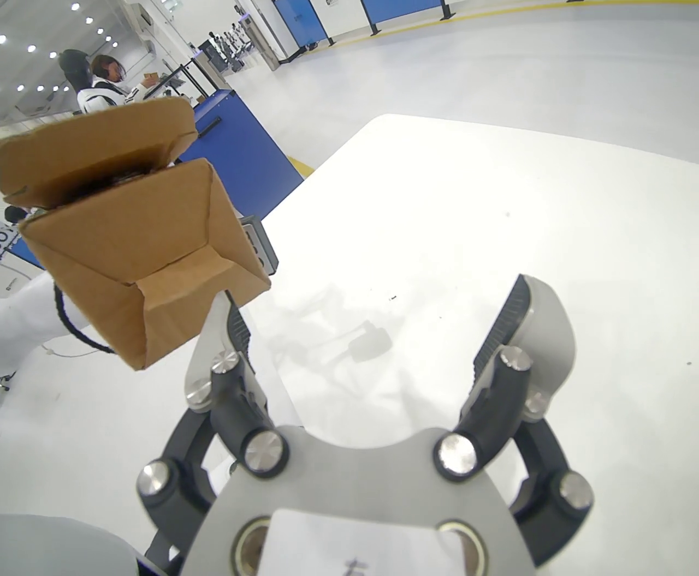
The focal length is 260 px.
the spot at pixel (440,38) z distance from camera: 2583 millimetres
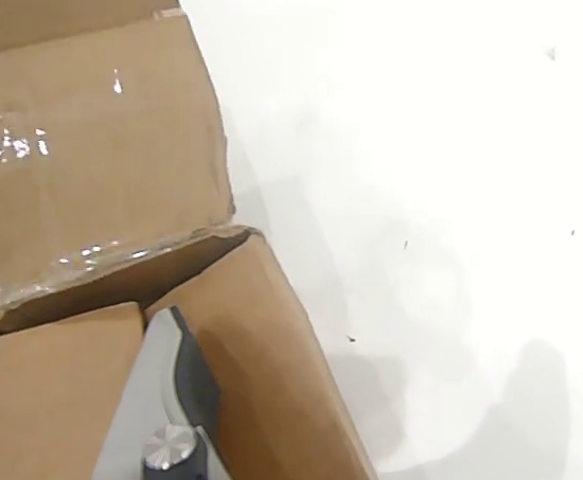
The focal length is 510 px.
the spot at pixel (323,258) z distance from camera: 219 millimetres
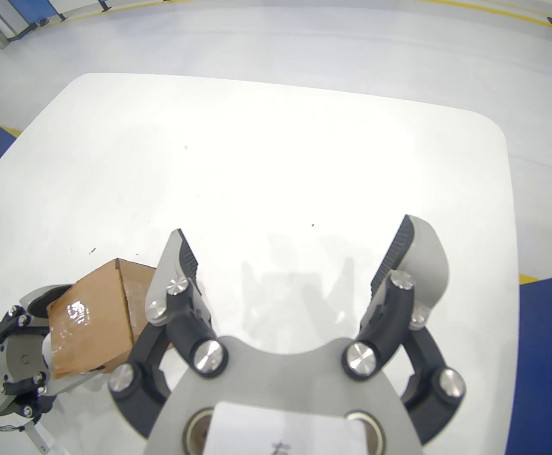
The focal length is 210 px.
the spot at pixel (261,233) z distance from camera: 265 millimetres
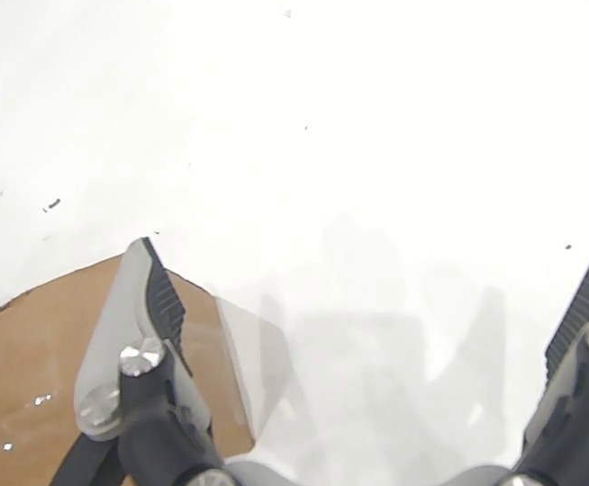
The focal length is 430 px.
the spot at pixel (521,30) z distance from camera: 274 millimetres
